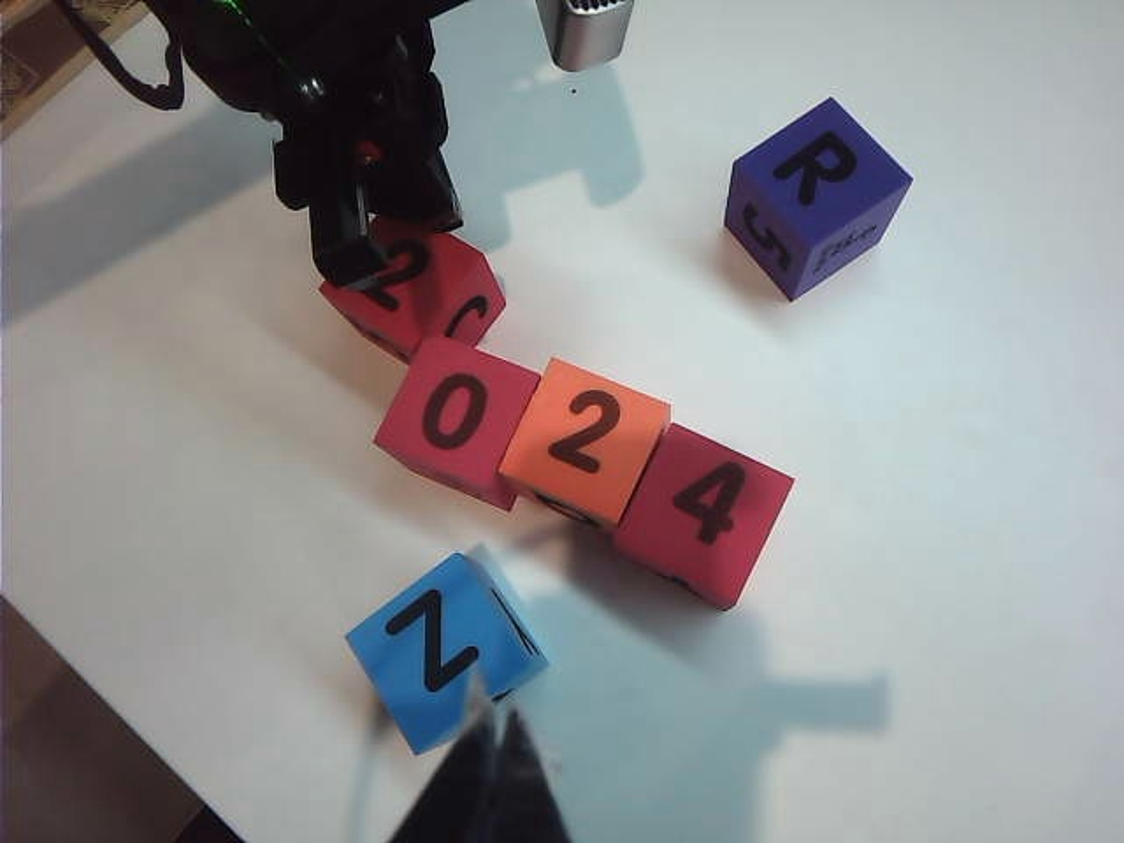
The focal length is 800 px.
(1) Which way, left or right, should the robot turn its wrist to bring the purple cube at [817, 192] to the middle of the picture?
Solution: Right.
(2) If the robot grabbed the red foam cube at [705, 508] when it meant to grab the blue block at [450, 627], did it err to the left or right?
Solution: Right.
